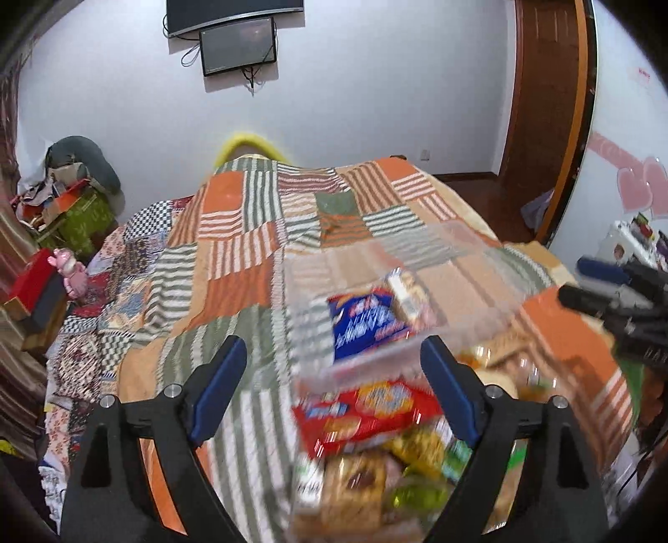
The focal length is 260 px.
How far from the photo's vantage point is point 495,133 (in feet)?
5.651

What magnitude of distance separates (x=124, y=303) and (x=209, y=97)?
1.179m

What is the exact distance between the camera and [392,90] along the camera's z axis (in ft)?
4.348

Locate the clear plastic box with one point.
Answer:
(480, 247)

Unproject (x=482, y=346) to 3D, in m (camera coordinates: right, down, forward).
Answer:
(0.155, 0.081, 0.229)

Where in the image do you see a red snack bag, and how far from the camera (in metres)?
(363, 412), 0.182 metres

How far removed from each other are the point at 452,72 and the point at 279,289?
1.936 meters

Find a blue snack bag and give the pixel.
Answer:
[368, 324]

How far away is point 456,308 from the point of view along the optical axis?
310 millimetres

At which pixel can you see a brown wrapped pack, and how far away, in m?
[355,485], 0.147 m

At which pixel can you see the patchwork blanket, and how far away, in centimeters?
[234, 251], 54.3 centimeters

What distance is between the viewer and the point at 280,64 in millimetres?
1060

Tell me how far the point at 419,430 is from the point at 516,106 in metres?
2.411

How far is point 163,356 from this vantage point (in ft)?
1.013

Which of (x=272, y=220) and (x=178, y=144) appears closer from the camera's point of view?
(x=272, y=220)

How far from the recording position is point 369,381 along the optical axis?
0.764 ft

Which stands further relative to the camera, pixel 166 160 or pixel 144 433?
pixel 166 160

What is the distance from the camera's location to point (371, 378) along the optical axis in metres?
0.233

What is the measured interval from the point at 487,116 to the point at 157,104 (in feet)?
7.867

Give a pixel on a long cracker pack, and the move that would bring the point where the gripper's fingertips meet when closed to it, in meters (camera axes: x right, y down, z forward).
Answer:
[407,293], offset (0.091, -0.006, 0.183)

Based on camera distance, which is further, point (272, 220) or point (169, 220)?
point (169, 220)

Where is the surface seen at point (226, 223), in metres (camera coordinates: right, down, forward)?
(-0.273, -0.117, 0.596)

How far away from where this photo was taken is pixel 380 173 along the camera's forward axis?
0.722 meters
